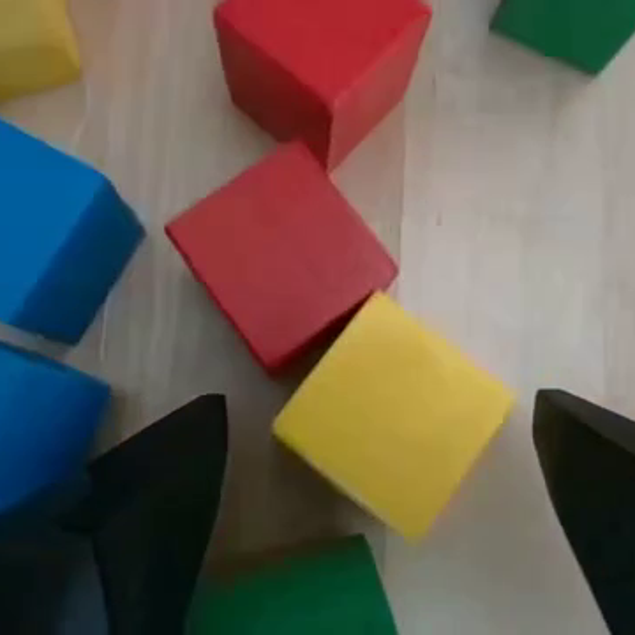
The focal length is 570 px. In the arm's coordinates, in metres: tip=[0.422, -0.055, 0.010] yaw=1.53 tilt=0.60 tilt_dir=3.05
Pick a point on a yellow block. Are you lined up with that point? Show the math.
Yellow block: pixel (392, 417)
Spot straight below the gripper: (379, 416)
Offset right in the image ≈ 0.000 m
Offset up in the image ≈ -0.001 m
Image right, in the arm's axes = (cos(yaw), sin(yaw)) = (cos(1.53), sin(1.53)) = (0.041, 0.999)
Image up, in the arm's axes = (-sin(yaw), cos(yaw)) = (-0.999, 0.041)
Move = offset right × image right + offset up × image up = 0.000 × (0.041, 0.999) + (-0.001) × (-0.999, 0.041) = (0.001, 0.000) m
New position = tip + move = (0.422, -0.055) + (0.001, 0.000) = (0.423, -0.055) m
Length of the move = √(0.001² + 0.000²) = 0.001 m
Lined up (within 0.02 m)? 0.001 < 0.02, so yes
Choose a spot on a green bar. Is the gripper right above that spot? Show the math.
Green bar: pixel (579, 32)
Spot straight below the gripper: (379, 416)
Offset right in the image ≈ 0.047 m
Offset up in the image ≈ 0.085 m
Image right, in the arm's axes = (cos(yaw), sin(yaw)) = (cos(1.53), sin(1.53)) = (0.041, 0.999)
Image up, in the arm's axes = (-sin(yaw), cos(yaw)) = (-0.999, 0.041)
Move = offset right × image right + offset up × image up = 0.047 × (0.041, 0.999) + 0.085 × (-0.999, 0.041) = (-0.083, 0.050) m
New position = tip + move = (0.422, -0.055) + (-0.083, 0.050) = (0.339, -0.005) m
Length of the move = √((-0.083)² + 0.050²) = 0.097 m
Lined up (within 0.02 m)? 0.097 ≥ 0.02, so no
